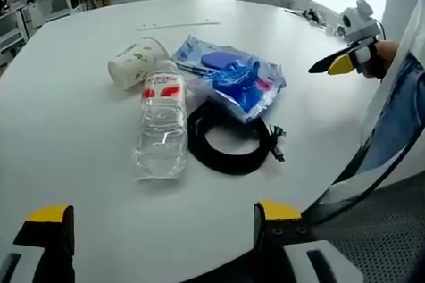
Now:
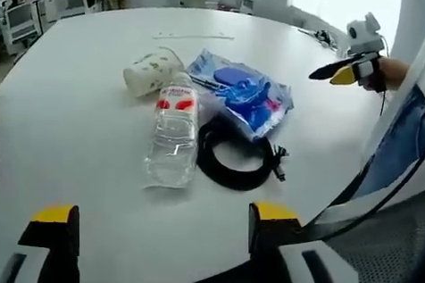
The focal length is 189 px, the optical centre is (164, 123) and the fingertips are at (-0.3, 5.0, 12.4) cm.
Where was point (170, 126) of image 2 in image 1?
[157, 114]
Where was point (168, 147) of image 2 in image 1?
[156, 136]
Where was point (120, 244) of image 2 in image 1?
[115, 242]
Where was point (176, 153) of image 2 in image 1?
[165, 142]
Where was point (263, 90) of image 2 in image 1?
[253, 70]
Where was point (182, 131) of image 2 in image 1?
[169, 118]
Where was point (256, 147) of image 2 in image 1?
[251, 129]
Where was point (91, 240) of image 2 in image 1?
[87, 241]
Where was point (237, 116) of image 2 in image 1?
[227, 98]
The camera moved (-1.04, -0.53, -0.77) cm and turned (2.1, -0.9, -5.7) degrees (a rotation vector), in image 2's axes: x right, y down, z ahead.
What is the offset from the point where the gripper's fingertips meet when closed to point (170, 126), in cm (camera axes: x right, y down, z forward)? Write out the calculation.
Match in image 1: (157, 114)
Lens distortion: small
Corrected for the turn = (157, 114) rotated by (-2.1, 0.9, 5.7) degrees = (161, 120)
Parallax in x = 161 - 170 = -9 px, too small to triangulate
Depth by eye ≈ 19.7 cm
Right of the camera = (x - centre x) · depth / focal length = (170 - 164) · 19.7 / 189 = 0.6 cm
Down from the camera = (y - centre y) · depth / focal length = (126 - 123) · 19.7 / 189 = 0.3 cm
From the fingertips = (right, down, depth) - fingertips = (0.6, 0.3, 19.7) - (-0.3, 5.0, 12.4) = (0.9, -4.7, 7.3) cm
Between the fingers? no
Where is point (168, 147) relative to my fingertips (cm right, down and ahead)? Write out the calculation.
Match in image 1: (156, 136)
Lens distortion: small
Corrected for the turn = (156, 136) rotated by (-2.1, 0.9, 5.7) degrees = (157, 142)
Parallax in x = 157 - 168 = -11 px
Pixels from centre = 157 - 164 = -7 px
Depth = (focal length · move right - pixels from centre · move ahead) / parallax = (189 · (-1.04) - (-7) · (-0.77)) / (-11) = (-196.56 - 5.39) / (-11) = -201.95 / (-11) = 18.4 cm
Right of the camera = (x - centre x) · depth / focal length = (168 - 164) · 18.4 / 189 = 0.4 cm
Down from the camera = (y - centre y) · depth / focal length = (147 - 123) · 18.4 / 189 = 2.3 cm
From the fingertips = (right, down, depth) - fingertips = (0.4, 2.3, 18.4) - (-0.3, 5.0, 12.4) = (0.7, -2.7, 6.0) cm
Between the fingers? no
